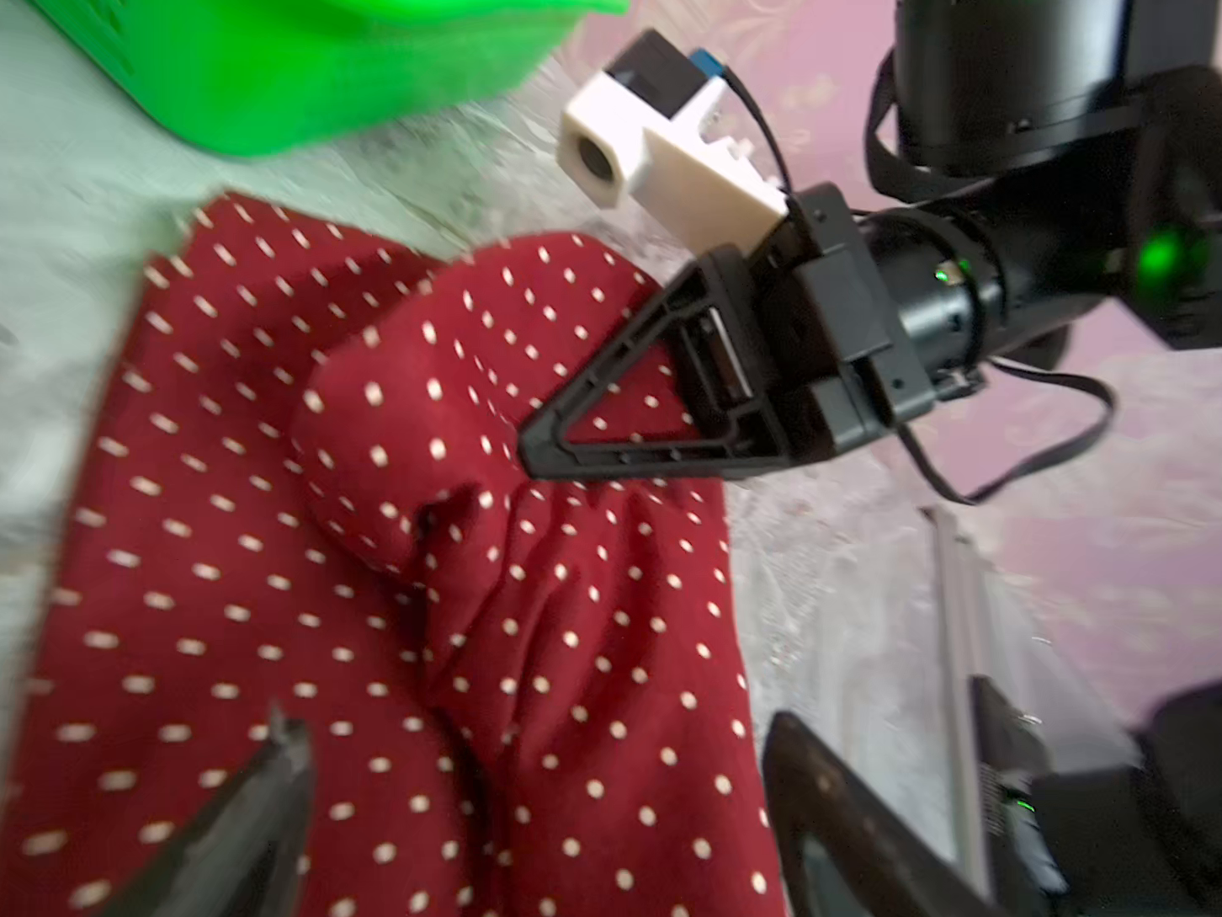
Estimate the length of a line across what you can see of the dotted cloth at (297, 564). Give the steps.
Actual size ≈ 17.5 cm
Edge pixels: (59, 565), (727, 563)
Size in the image = √((727 - 59)² + (565 - 563)²) = 668 px
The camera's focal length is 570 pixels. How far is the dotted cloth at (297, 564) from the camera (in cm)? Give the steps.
Distance = focal length × actual size / size in the image = 570 × 17.5 / 668 = 14.9 cm
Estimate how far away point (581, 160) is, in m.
0.23
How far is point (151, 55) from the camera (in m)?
0.19
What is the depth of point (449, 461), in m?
0.14
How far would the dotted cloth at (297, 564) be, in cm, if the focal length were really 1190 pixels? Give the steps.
Distance = focal length × actual size / size in the image = 1190 × 17.5 / 668 = 31.2 cm
